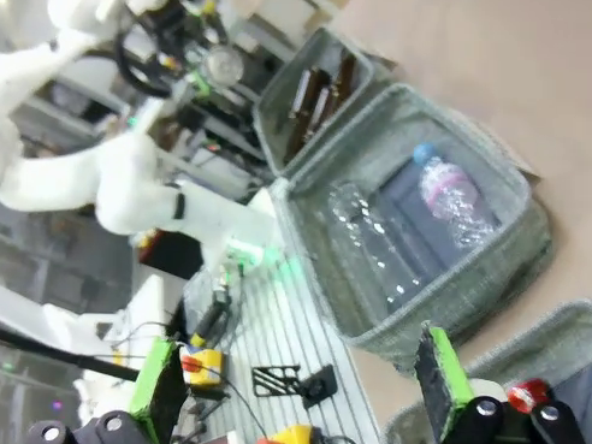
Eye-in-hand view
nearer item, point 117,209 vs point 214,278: point 117,209
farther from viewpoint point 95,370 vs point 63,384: point 63,384
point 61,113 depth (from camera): 420 centimeters
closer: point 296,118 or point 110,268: point 296,118
